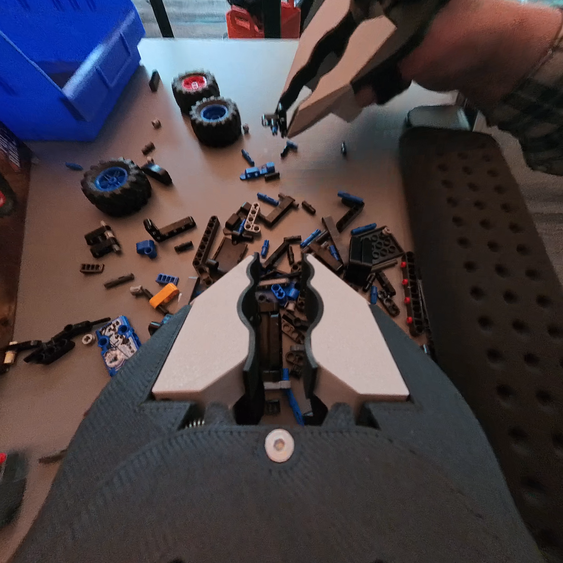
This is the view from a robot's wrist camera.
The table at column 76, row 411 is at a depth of 16.4 centimetres.
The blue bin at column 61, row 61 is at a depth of 36.0 centimetres.
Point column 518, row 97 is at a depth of 20.3 centimetres.
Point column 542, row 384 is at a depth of 14.4 centimetres.
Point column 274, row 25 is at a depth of 113.2 centimetres.
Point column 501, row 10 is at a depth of 17.5 centimetres.
